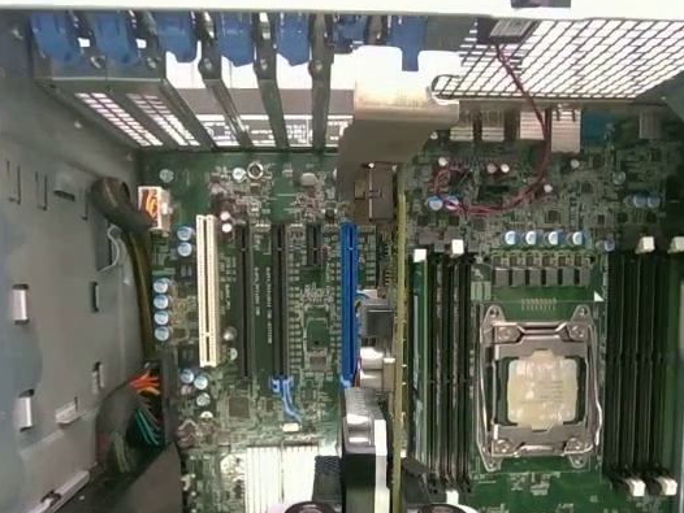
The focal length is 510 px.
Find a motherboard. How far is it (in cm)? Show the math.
Pixel: (540, 296)
Edge pixels: (160, 342), (671, 342)
Size in pixels = 671 - 160 = 511 px
True size ≈ 31.0 cm
Distance = focal length * true size / size in pixels = 510 * 31.0 / 511 = 30.9 cm
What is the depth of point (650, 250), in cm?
29.7
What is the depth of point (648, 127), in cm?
28.5
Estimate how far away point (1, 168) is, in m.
0.169
